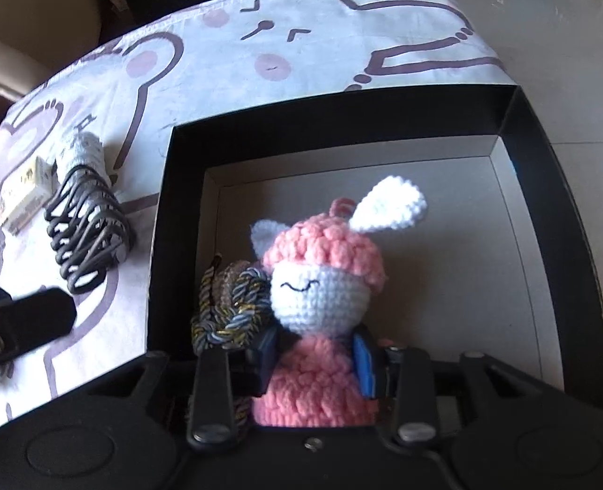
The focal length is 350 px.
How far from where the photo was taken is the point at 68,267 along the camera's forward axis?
192mm

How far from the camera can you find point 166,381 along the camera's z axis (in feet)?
0.255

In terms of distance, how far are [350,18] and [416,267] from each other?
26.2 cm

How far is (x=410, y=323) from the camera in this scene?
18.5 cm

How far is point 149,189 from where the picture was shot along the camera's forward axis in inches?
10.14

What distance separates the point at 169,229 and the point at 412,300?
13.6 cm

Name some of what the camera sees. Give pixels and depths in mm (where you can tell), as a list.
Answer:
- chair (5, 14)
- black box (545, 183): 145 mm

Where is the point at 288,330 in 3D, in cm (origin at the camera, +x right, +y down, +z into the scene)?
(-0.5, 3.2, 12.6)

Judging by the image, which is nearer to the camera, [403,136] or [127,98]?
[403,136]

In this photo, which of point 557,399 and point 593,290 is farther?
point 593,290

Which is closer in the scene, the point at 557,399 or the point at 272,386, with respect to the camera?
the point at 557,399

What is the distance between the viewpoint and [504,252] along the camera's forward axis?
0.188 meters

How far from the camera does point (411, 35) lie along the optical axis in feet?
0.902

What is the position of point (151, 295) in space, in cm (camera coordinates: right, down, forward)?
(-6.7, 2.2, 14.6)

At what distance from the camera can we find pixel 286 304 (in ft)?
0.398

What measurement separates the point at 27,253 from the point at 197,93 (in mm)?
229

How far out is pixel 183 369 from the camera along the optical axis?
86 millimetres

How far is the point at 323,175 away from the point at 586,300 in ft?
0.563
